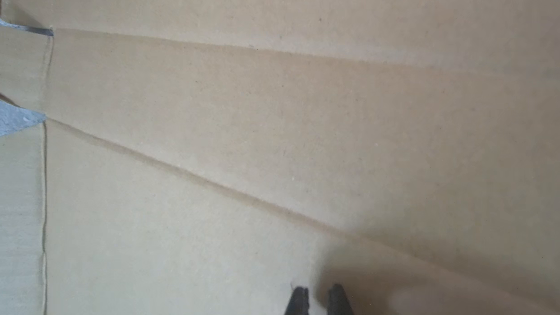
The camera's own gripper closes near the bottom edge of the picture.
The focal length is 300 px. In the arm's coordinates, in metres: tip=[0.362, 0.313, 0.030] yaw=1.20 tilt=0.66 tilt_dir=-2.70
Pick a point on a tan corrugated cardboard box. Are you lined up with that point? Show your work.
Tan corrugated cardboard box: at (384, 80)
Spot straight below the gripper: (313, 302)
Error right in the image ≈ 0.020 m
Error up in the image ≈ 0.065 m
Image right, in the arm's axes = (cos(yaw), sin(yaw)) = (cos(1.20), sin(1.20)) = (0.362, 0.932)
Image up, in the arm's axes = (-sin(yaw), cos(yaw)) = (-0.932, 0.362)
Move = error right × image right + error up × image up = 0.020 × (0.362, 0.932) + 0.065 × (-0.932, 0.362) = (-0.053, 0.042) m
New position = tip + move = (0.362, 0.313) + (-0.053, 0.042) = (0.309, 0.355) m
Distance to move = √((-0.053)² + 0.042²) = 0.068 m
Lined up (within 0.02 m)? 0.068 ≥ 0.02, so no
